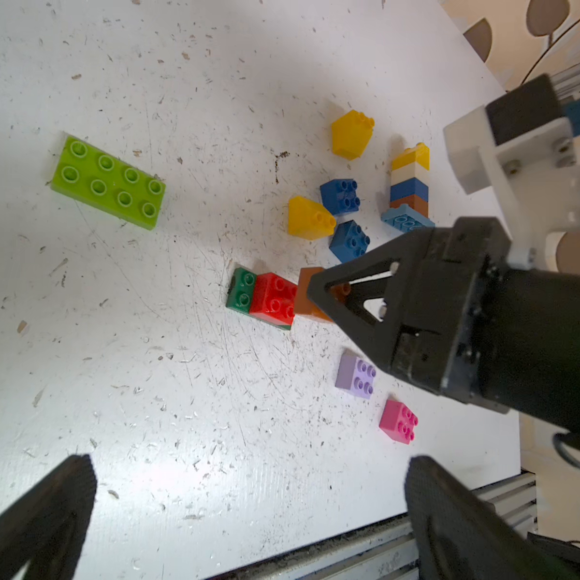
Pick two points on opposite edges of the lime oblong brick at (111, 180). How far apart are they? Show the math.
Real span ≈ 3.3 cm
Edges: (100, 208), (120, 160)
Span in the image = √((120 − 100)² + (208 − 160)²) = 52 px
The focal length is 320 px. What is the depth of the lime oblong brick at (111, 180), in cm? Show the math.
Depth = focal length × real span / span in the image = 320 × 3.3 / 52 = 20.3 cm
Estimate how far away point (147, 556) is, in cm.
21.0
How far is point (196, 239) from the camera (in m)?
0.247
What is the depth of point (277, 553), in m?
0.267
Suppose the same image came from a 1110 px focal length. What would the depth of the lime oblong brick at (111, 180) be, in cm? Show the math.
Depth = focal length × real span / span in the image = 1110 × 3.3 / 52 = 70.4 cm
